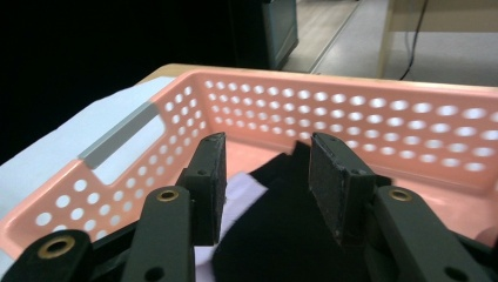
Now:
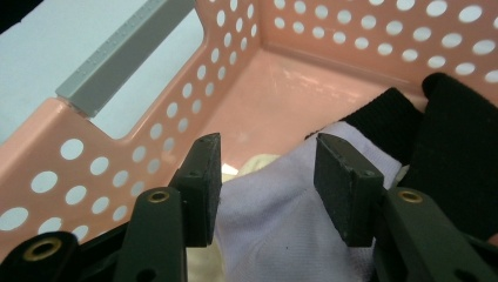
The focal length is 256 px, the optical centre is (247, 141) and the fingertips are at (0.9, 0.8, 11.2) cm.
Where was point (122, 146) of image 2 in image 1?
[108, 188]
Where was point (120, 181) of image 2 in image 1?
[104, 211]
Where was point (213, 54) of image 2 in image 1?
[171, 139]
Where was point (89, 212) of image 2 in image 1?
[82, 228]
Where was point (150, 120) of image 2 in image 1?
[127, 175]
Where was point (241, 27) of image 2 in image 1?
[191, 123]
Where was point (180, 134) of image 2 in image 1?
[147, 187]
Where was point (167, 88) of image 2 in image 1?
[140, 157]
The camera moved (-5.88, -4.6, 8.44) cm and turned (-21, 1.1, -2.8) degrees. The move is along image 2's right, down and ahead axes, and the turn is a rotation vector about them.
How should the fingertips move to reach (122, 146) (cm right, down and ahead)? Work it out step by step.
In image 1: (108, 188)
Lens distortion: small
Without the rotation = (108, 188) rotated by (21, -1.1, 2.8) degrees = (101, 86)
Shift in y = 86 - 146 = -60 px
Pixels from centre = 86 - 141 = -55 px
Depth = (focal length * move down - pixels from centre * move ahead) / shift = (256 * (-4.6) - (-55) * 8.44) / (-60) = (-1177.6 - (-464.2)) / (-60) = -713.4 / (-60) = 11.9 cm
Right of the camera = (x - centre x) * depth / focal length = (122 - 247) * 11.9 / 256 = -5.8 cm
Down from the camera = (y - centre y) * depth / focal length = (146 - 141) * 11.9 / 256 = 0.2 cm
Offset = (right, down, depth) - fingertips = (-5.8, 0.2, 11.9) - (0.9, 0.8, 11.2) = (-6.7, -0.6, 0.7) cm
Between the fingers? no
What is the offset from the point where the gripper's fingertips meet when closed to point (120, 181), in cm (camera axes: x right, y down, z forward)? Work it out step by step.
In image 1: (104, 211)
Lens distortion: small
Without the rotation = (104, 211) rotated by (21, -1.1, 2.8) degrees = (100, 109)
Shift in y = 109 - 181 = -72 px
Pixels from centre = 109 - 141 = -32 px
Depth = (focal length * move down - pixels from centre * move ahead) / shift = (256 * (-4.6) - (-32) * 8.44) / (-72) = (-1177.6 - (-270.08)) / (-72) = -907.52 / (-72) = 12.6 cm
Right of the camera = (x - centre x) * depth / focal length = (120 - 247) * 12.6 / 256 = -6.3 cm
Down from the camera = (y - centre y) * depth / focal length = (181 - 141) * 12.6 / 256 = 2.0 cm
Offset = (right, down, depth) - fingertips = (-6.3, 2.0, 12.6) - (0.9, 0.8, 11.2) = (-7.2, 1.2, 1.4) cm
Between the fingers? no
